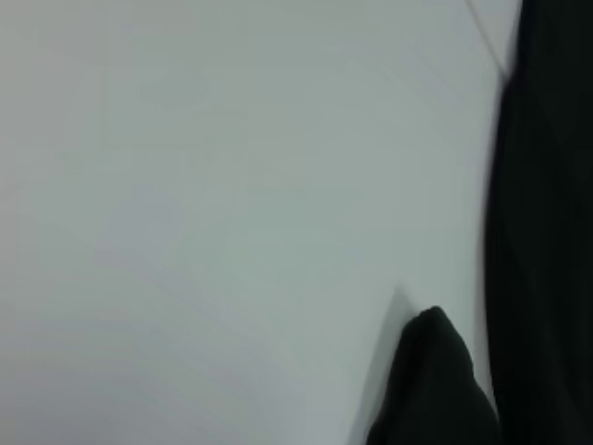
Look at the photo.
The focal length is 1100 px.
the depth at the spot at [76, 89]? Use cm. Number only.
19.6

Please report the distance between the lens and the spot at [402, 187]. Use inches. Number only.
12.5

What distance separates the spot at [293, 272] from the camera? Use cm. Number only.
24.9

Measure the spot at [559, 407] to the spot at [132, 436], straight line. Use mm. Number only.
186

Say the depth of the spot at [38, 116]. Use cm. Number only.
18.5

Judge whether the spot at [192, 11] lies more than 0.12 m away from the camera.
yes

